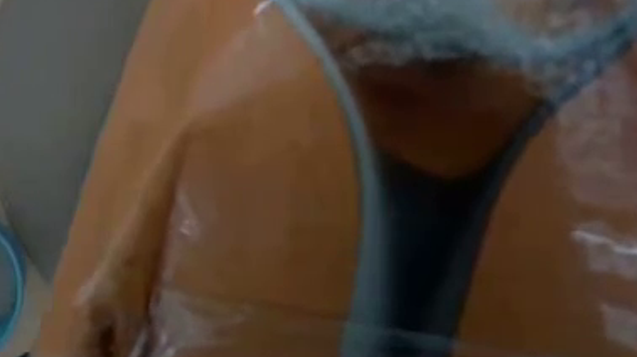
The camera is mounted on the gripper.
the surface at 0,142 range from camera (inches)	12.6
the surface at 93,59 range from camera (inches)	13.5
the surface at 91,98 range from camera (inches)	13.5
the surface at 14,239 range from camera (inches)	12.5
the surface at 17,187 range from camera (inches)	12.7
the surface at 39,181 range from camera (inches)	12.9
